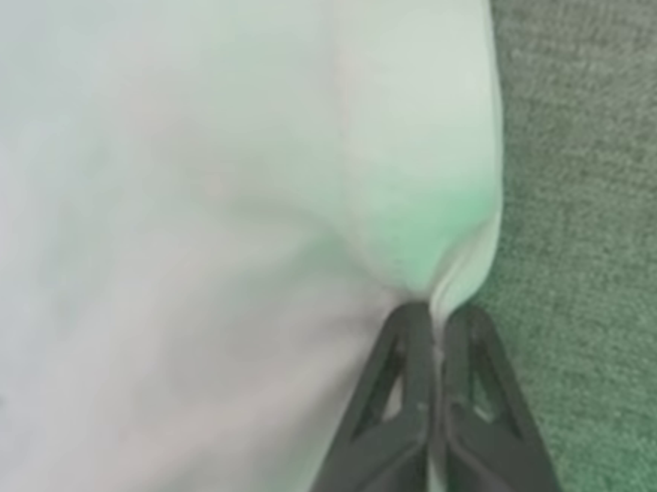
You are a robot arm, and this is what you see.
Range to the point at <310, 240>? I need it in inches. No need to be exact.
4 inches
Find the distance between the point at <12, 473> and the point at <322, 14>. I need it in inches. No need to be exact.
3 inches
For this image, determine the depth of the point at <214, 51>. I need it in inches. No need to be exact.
4 inches
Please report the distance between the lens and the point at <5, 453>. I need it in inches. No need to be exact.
4 inches
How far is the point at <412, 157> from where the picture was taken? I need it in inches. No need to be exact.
4 inches
